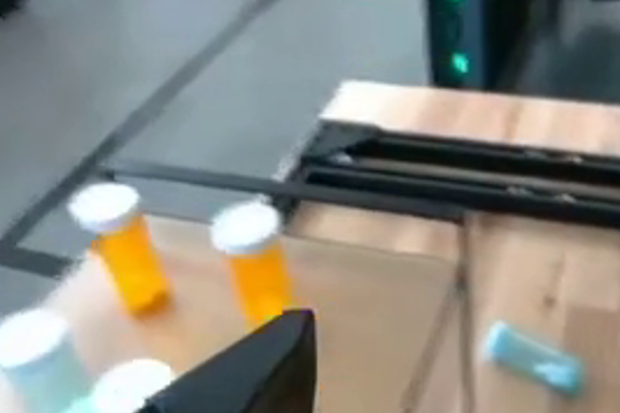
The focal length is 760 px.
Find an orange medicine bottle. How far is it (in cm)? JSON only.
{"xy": [103, 208], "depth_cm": 33.0}
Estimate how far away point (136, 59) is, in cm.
284.0
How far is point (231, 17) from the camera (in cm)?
307.9
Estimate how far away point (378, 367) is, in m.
0.325
